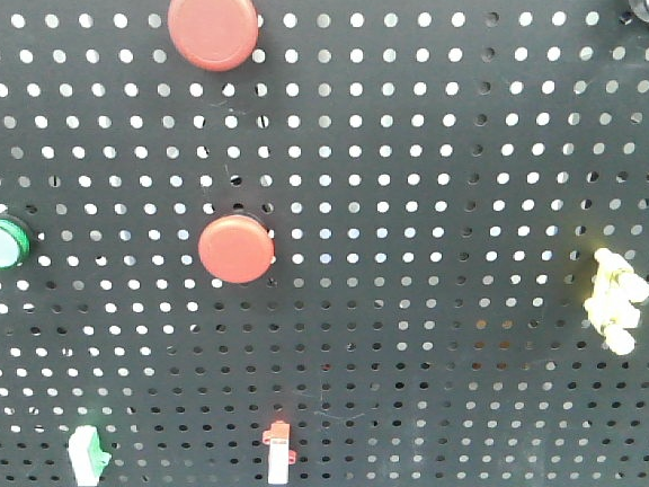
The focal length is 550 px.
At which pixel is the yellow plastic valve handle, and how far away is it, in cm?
(612, 309), 30.0 cm
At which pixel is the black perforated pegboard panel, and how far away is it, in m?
(437, 174), 0.294 m
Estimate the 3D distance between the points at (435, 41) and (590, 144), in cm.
9.9
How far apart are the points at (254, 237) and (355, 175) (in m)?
0.06
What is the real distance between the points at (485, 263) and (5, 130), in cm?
26.6
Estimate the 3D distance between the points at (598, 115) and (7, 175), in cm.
30.8
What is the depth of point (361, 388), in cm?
36.0
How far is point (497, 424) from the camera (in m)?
0.37
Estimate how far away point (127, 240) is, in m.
0.31
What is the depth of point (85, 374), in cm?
35.1
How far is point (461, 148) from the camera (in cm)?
28.9
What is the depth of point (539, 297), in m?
0.33
